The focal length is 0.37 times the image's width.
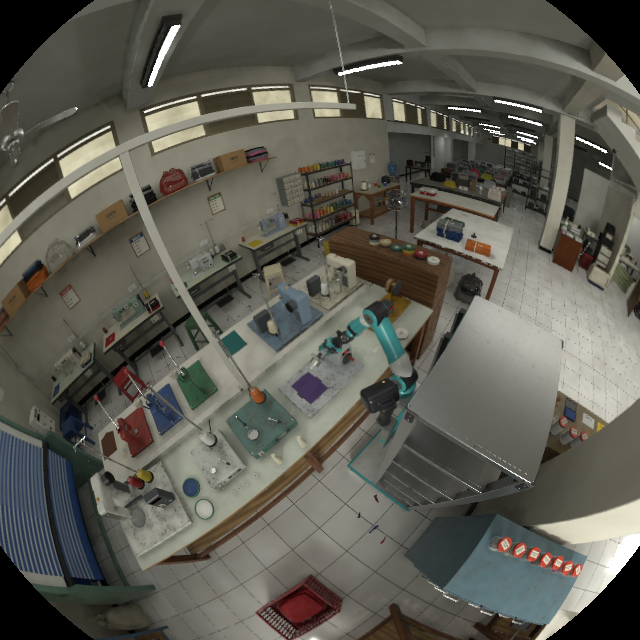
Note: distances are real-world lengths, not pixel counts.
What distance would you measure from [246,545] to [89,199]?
13.904 feet

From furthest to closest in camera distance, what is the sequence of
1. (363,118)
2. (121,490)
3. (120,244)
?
(363,118), (120,244), (121,490)

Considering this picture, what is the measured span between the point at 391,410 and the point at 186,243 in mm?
3639

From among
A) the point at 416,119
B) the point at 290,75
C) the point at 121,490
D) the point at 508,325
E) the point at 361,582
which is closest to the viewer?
the point at 508,325

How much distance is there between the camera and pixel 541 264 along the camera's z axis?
346.4 centimetres

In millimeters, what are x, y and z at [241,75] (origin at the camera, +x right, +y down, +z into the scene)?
(-1249, -3890, 2141)

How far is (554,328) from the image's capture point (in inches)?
91.20

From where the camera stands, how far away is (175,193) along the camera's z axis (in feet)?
8.593

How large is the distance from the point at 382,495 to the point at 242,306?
10.592 feet

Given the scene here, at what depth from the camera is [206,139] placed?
2.491 m

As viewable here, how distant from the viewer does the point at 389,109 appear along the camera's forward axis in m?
4.549

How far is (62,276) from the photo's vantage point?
178.4 cm

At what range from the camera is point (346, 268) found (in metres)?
2.011

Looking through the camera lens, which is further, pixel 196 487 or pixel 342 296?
pixel 342 296

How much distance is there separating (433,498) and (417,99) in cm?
980.4

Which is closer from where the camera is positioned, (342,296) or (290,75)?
(342,296)

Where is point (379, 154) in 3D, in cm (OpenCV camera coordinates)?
(161.2, -448.5, 516.5)

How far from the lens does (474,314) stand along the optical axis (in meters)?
0.658

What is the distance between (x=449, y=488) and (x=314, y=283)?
182.1 cm

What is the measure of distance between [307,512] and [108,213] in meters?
3.824

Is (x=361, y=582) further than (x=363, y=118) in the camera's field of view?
No

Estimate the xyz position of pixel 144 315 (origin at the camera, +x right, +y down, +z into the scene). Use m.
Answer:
(-2.407, -0.062, 2.616)

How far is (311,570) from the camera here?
110.8 cm
